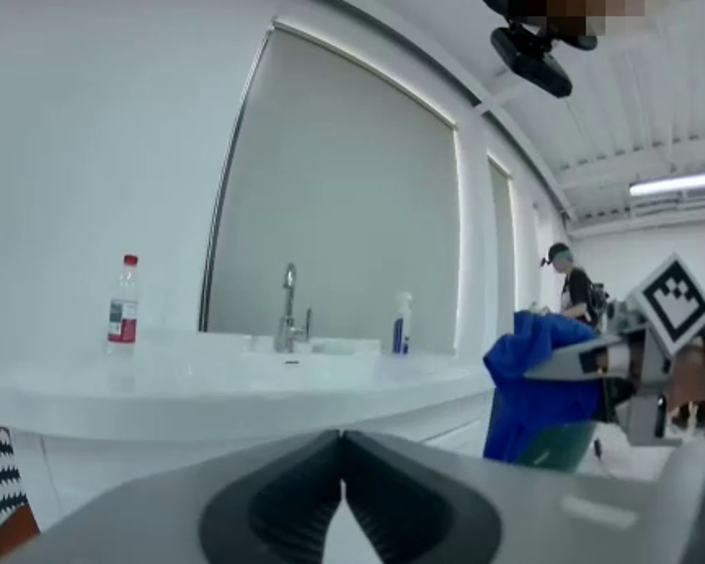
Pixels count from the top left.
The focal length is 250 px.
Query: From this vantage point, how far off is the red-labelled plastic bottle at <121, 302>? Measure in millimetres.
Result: 396 millimetres
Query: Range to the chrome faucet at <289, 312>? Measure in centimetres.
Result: 71.4 centimetres
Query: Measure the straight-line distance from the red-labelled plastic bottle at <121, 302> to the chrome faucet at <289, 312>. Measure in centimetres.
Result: 44.1 centimetres
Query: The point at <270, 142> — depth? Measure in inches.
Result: 39.0 inches
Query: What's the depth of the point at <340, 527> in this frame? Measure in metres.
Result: 0.319 metres
